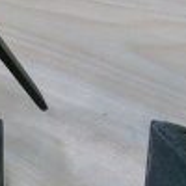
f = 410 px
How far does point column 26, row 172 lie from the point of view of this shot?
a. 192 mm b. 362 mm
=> a
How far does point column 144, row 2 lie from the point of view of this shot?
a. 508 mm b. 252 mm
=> b
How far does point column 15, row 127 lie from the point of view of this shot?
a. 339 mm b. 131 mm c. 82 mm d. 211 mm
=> d
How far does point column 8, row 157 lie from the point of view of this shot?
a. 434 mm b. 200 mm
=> b
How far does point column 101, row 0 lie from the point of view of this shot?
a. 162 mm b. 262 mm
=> b
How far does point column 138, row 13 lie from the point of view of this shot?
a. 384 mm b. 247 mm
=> b
